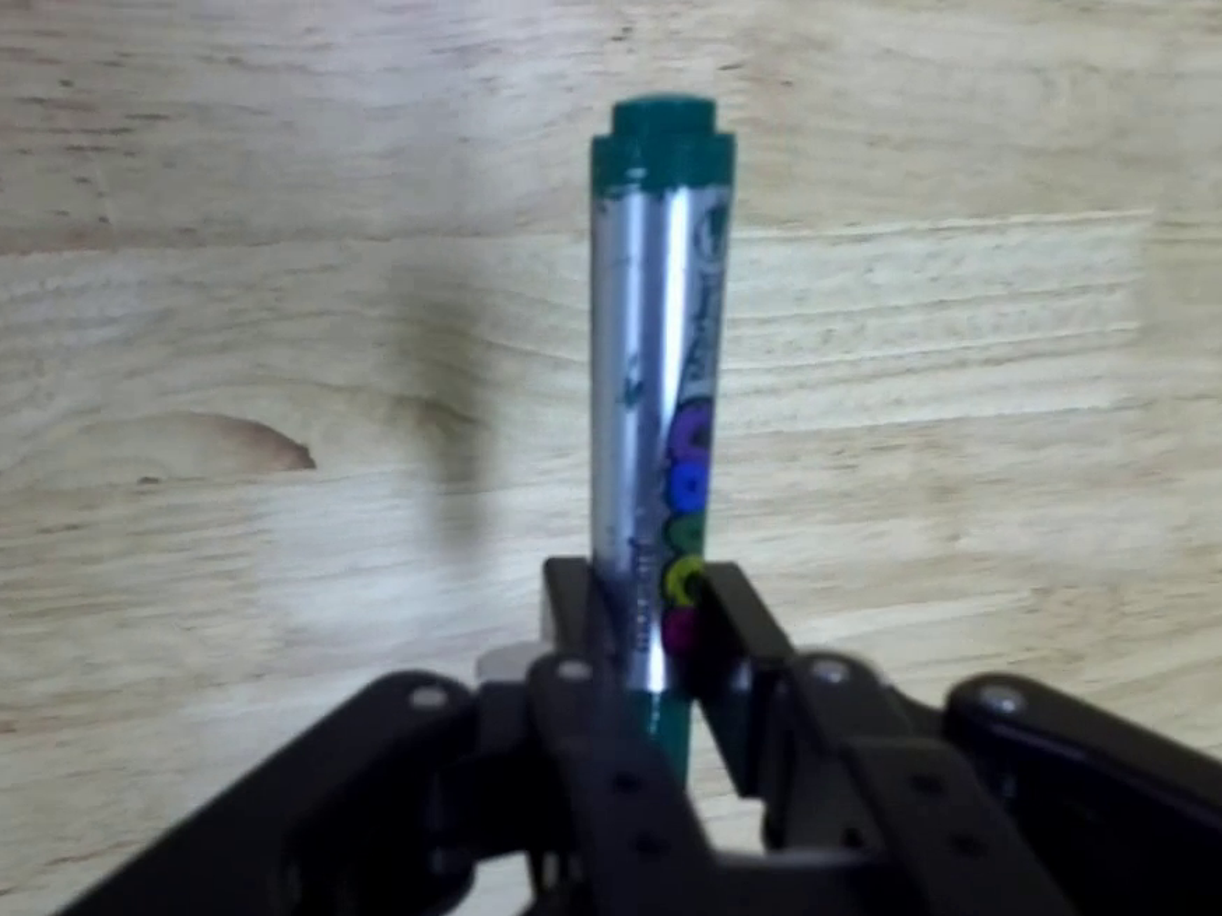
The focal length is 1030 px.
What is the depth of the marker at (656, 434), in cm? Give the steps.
Real size ≈ 1.8 cm
Endpoints: (591, 433), (712, 436)
Size in the image = √((712 - 591)² + (436 - 433)²) = 121 px
Distance = focal length · real size / size in the image = 1030 · 1.8 / 121 = 15.3 cm
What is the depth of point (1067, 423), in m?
0.27
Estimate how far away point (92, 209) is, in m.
0.21
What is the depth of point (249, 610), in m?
0.24
